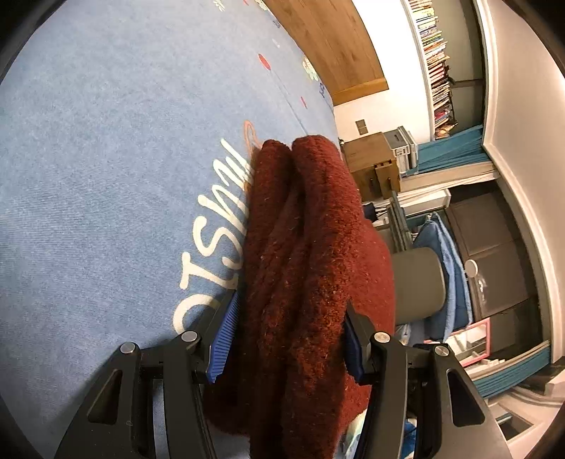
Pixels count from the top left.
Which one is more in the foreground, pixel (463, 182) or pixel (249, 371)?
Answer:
Pixel (249, 371).
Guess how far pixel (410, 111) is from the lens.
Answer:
1.5m.
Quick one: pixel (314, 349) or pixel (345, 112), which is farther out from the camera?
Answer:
Pixel (345, 112).
